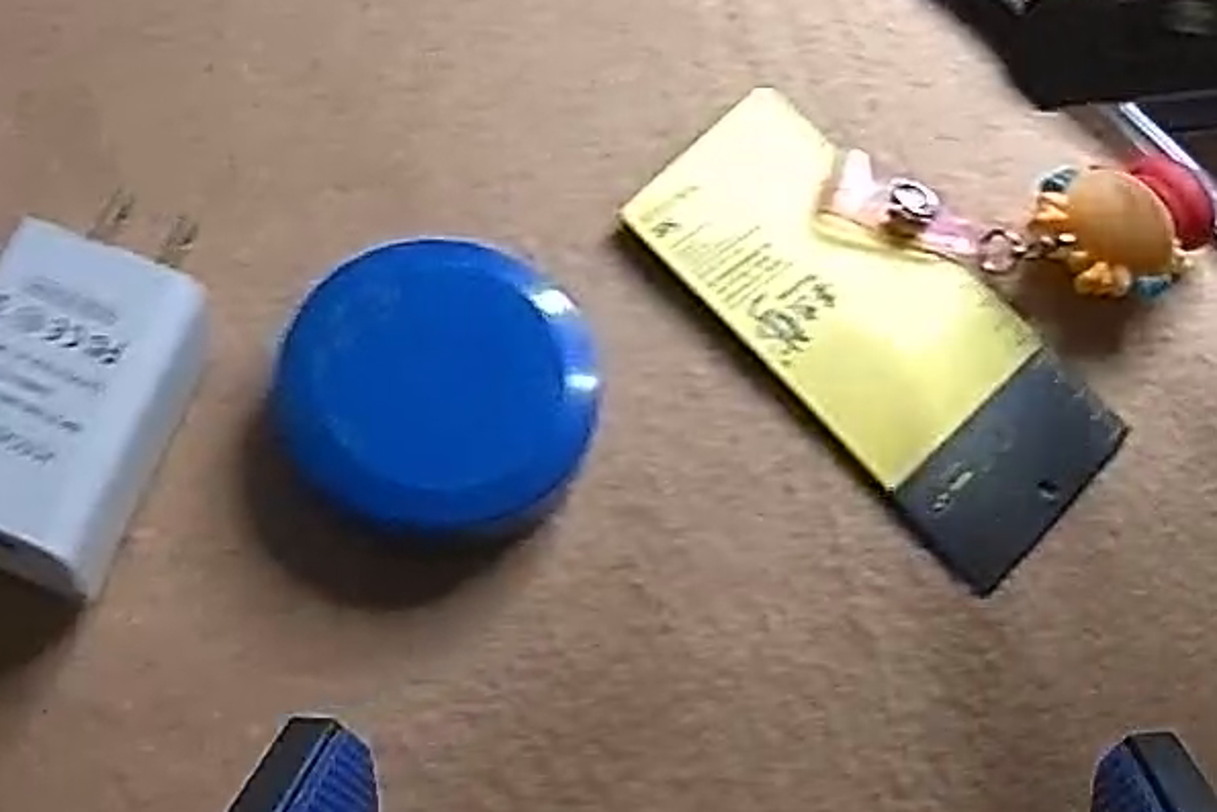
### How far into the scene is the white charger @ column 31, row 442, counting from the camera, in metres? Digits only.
0.152

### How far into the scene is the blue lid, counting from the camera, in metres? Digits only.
0.184

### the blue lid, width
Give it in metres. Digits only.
0.049

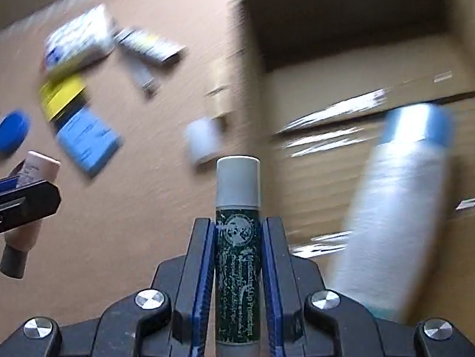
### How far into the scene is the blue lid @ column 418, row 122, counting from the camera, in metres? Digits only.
0.194

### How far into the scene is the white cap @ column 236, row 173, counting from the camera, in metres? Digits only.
0.124

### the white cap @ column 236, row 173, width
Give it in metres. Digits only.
0.015

